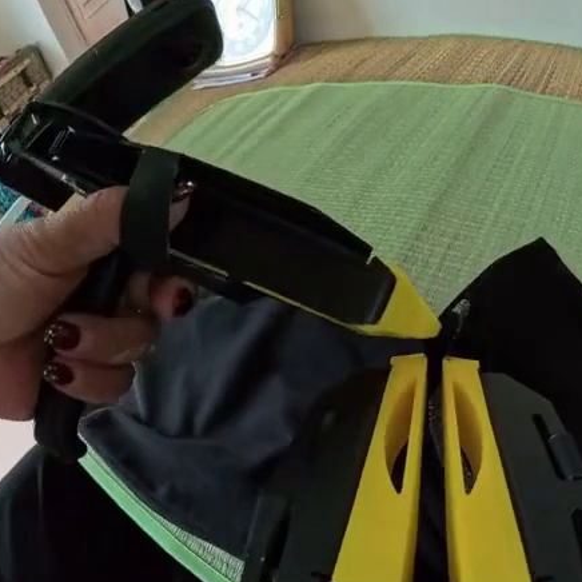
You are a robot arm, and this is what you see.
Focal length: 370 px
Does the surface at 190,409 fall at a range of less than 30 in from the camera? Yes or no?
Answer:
Yes
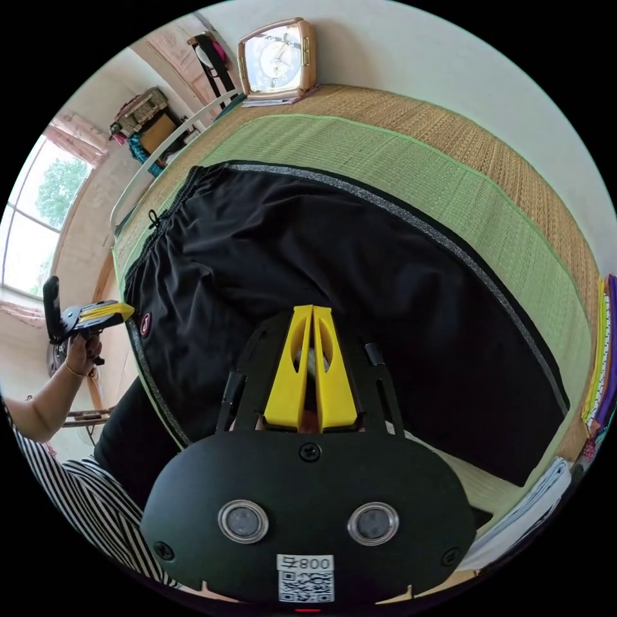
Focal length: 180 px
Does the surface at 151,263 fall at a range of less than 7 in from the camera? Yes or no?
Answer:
No
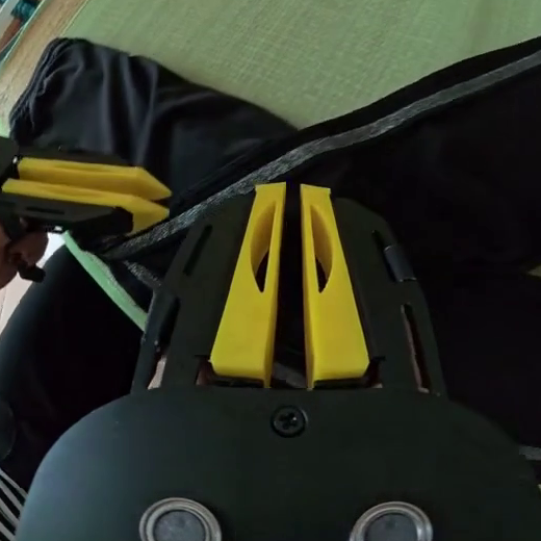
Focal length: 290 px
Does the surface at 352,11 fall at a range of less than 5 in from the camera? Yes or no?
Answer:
No
